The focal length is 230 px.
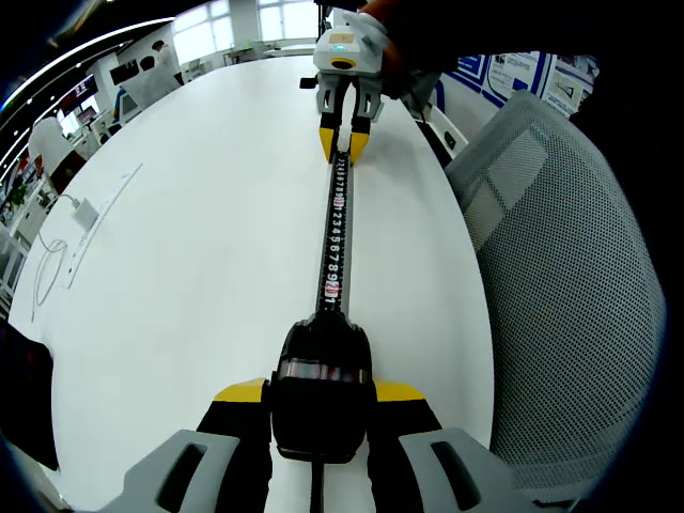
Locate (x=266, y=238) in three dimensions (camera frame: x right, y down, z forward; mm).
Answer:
(-62, -32, 220)

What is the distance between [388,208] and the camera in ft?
0.802

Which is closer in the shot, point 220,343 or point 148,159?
point 220,343

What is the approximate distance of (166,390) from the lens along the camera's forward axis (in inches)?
5.58

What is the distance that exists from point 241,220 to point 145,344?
0.167m

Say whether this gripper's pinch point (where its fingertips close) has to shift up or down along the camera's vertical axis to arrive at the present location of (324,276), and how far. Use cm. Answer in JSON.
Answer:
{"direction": "up", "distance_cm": 5.4}

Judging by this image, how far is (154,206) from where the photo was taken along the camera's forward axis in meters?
0.251

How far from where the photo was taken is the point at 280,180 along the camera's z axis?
267 millimetres

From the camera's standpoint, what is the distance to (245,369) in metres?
0.159

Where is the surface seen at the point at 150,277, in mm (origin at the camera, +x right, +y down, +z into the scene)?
(-198, 7, 196)

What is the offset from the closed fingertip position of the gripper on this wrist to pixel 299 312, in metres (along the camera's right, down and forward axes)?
(-0.027, -0.024, 0.069)

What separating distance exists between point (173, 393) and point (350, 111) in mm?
535

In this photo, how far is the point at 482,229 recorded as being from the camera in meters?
0.243

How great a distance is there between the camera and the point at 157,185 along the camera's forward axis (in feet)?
0.909

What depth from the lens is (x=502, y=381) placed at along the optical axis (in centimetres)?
16.1

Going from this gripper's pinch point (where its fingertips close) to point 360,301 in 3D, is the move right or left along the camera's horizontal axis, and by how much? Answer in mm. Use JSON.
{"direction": "right", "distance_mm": 23}

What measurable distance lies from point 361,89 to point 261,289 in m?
0.261

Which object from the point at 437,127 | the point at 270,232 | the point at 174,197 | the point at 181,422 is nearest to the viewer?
the point at 181,422

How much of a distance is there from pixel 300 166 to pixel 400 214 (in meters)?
0.146

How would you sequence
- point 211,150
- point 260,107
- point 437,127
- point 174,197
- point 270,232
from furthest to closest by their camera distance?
point 437,127 → point 260,107 → point 211,150 → point 174,197 → point 270,232

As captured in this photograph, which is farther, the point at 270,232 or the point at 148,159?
the point at 148,159

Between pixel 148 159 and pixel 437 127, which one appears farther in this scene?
pixel 437 127

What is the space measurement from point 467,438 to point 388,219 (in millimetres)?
218

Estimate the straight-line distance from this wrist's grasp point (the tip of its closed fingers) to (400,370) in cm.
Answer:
7.3

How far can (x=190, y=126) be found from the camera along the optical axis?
39.2 centimetres

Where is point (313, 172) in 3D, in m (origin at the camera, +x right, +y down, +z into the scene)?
(-0.020, -0.126, 0.275)

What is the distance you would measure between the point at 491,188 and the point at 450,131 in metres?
0.442
